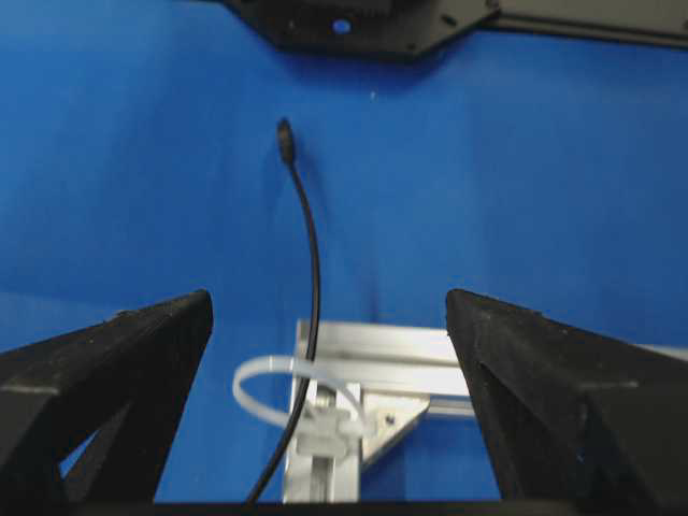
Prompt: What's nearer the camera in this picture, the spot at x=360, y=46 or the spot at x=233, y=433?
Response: It looks like the spot at x=233, y=433 is nearer.

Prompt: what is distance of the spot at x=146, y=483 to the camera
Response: Around 119 mm.

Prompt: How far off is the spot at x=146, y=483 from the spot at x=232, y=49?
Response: That's roughly 371 mm.

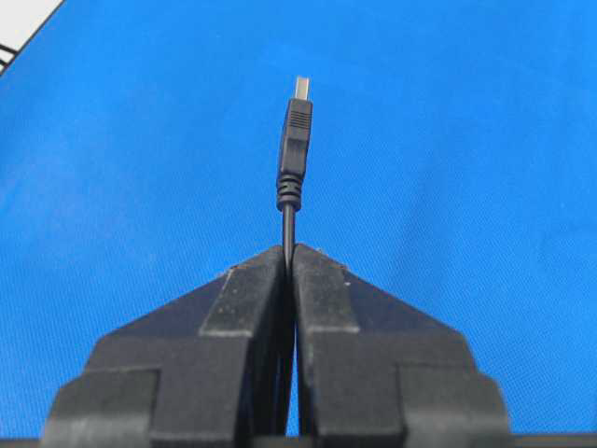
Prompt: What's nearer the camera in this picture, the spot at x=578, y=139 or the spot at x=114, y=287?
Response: It looks like the spot at x=114, y=287 is nearer.

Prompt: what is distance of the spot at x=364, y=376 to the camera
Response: Around 81 mm.

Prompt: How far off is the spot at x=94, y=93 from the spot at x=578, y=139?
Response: That's roughly 234 mm.

